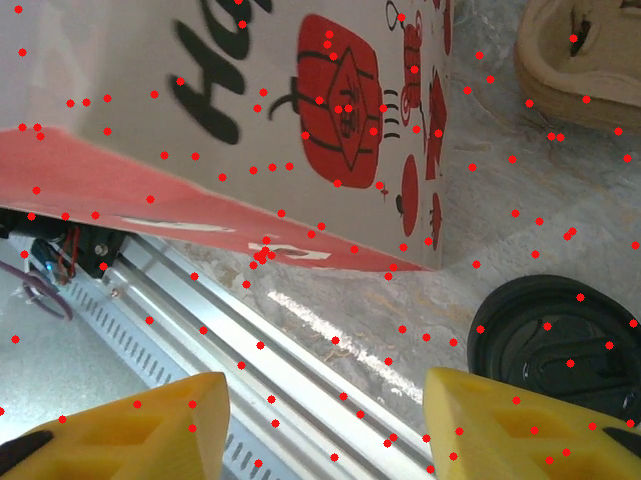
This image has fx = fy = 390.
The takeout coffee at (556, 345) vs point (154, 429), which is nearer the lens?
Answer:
point (154, 429)
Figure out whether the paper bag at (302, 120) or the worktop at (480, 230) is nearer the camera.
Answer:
paper bag
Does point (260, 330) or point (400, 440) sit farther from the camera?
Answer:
point (260, 330)
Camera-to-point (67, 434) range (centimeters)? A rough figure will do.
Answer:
6
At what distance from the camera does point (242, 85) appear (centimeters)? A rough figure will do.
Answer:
7
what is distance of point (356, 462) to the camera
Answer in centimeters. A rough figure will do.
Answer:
29
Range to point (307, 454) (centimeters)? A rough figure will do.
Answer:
31
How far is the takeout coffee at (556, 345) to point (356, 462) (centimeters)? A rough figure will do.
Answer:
18
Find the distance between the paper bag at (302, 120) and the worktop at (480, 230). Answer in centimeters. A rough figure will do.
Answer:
22
